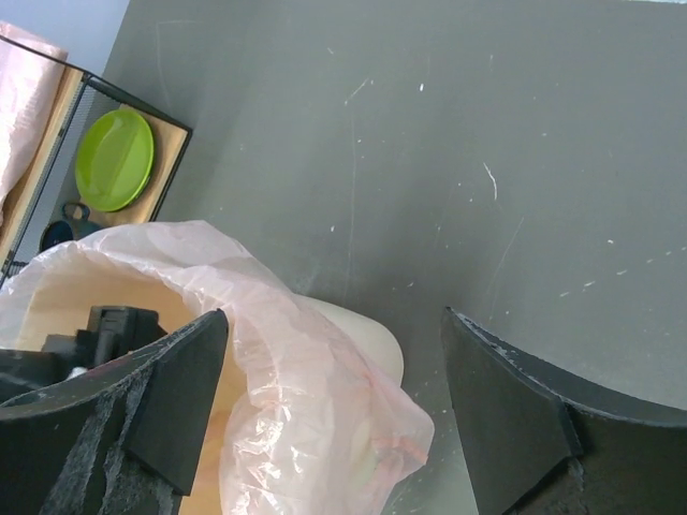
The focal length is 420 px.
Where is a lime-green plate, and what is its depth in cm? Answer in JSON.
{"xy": [115, 152], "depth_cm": 61.0}
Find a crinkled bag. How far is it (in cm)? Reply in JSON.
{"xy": [313, 433], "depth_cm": 18.9}
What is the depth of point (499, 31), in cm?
44.0
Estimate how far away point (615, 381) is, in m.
0.359
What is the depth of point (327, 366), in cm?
20.4
